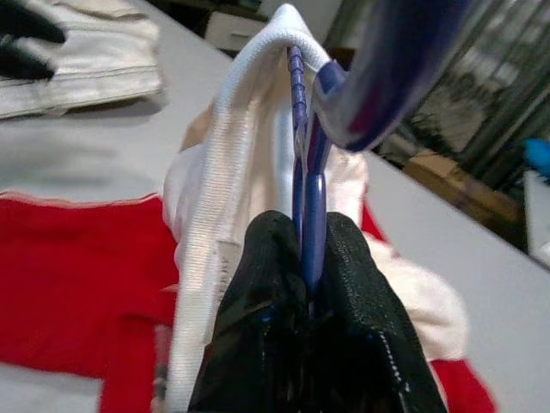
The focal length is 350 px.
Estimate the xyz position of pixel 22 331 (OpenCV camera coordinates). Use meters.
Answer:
(-0.161, 0.082, 0.220)

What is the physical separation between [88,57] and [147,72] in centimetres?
7.8

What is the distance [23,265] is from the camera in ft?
0.832

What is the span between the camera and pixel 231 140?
5.43 inches

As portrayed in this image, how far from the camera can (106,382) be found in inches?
8.30

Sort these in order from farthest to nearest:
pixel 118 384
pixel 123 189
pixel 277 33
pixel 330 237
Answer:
pixel 123 189 → pixel 118 384 → pixel 277 33 → pixel 330 237

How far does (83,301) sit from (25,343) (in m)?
0.040

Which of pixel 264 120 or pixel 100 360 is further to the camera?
pixel 100 360

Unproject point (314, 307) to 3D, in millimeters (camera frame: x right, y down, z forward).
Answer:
(8, 20, 67)

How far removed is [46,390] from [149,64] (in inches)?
17.26

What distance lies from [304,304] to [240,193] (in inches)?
3.18

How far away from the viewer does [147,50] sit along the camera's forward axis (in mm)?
510

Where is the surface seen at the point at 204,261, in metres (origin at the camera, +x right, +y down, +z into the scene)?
(-0.028, 0.024, 0.138)

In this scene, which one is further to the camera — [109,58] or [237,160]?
[109,58]

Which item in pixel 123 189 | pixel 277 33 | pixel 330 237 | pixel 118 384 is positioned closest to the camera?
pixel 330 237

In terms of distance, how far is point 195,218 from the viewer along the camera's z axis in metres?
0.137

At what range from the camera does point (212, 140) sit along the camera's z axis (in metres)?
0.138

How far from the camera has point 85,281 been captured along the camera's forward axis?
257 millimetres

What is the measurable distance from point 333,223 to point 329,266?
14mm

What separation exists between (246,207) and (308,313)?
0.084 metres

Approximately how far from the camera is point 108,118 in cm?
47.7

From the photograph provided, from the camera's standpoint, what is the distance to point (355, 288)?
6.3 centimetres

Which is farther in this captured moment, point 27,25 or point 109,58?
point 109,58
